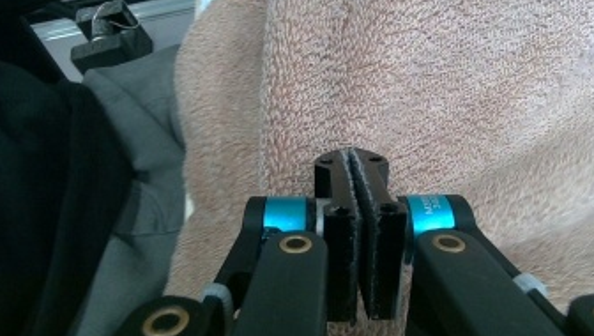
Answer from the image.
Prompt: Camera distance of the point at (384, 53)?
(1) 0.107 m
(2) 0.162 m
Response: 2

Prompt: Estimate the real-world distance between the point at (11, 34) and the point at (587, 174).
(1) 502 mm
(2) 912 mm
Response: 1

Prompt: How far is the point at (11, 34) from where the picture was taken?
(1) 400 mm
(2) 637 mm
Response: 1

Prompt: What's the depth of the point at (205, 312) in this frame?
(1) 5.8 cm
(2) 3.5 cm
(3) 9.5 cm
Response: 1

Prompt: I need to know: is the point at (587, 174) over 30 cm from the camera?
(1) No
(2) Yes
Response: 1

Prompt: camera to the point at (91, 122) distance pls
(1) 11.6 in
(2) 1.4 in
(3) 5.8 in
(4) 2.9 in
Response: 1

